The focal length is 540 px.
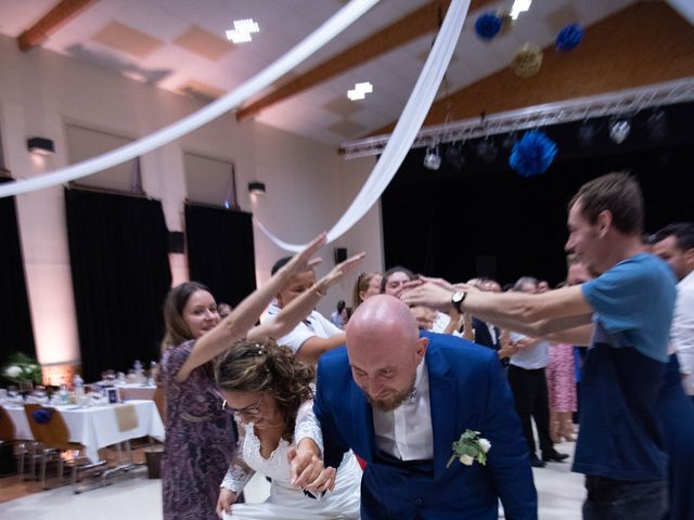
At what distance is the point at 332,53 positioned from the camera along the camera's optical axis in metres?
8.95

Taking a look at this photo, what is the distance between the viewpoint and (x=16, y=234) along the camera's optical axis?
679 centimetres

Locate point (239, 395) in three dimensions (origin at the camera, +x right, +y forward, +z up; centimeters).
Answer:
(-34, 173, -43)

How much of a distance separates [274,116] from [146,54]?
3.16m

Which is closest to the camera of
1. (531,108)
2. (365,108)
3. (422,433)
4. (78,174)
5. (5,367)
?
(422,433)

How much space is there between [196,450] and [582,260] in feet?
4.70

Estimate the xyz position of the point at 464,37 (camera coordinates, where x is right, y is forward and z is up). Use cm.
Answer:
(194, 895, 367)

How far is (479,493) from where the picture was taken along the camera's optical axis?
54.6 inches

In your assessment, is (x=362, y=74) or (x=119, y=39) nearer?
(x=119, y=39)

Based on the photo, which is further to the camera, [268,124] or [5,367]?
[268,124]

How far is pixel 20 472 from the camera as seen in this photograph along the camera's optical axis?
580 cm

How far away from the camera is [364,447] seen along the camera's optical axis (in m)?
1.39

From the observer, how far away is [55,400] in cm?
556

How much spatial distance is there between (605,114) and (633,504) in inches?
332

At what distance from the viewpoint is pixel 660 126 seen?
27.1 feet

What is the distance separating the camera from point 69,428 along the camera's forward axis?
5.04 m

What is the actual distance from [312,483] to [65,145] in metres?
7.54

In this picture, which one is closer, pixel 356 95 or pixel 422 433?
pixel 422 433

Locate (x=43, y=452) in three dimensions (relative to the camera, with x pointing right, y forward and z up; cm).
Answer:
(-294, 528, -187)

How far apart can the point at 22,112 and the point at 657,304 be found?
7.76 m

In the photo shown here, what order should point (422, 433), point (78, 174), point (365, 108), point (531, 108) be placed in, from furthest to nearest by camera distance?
point (365, 108) > point (531, 108) > point (78, 174) > point (422, 433)

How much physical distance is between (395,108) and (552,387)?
7.27 m

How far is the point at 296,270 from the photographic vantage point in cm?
209
